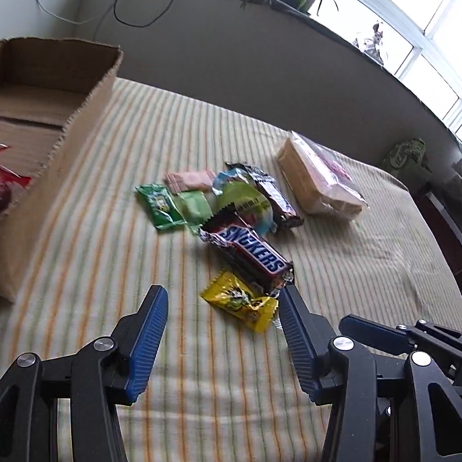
Cutting a taut straight cable from the camera to each object, which object, the yellow candy packet at <240, 301> or the bagged sandwich, gets the longer cable?
a: the bagged sandwich
b: the yellow candy packet

a

If the yellow candy packet at <240, 301> drifted to the left in the image and the bagged sandwich didn't move, would the two get closer horizontally?
a: no
b: yes

a

If a sheet were pulled sideways across the picture so it covered the bagged sandwich before the yellow candy packet at <240, 301>, which side would it come from, left or right?
a: right
b: left

a

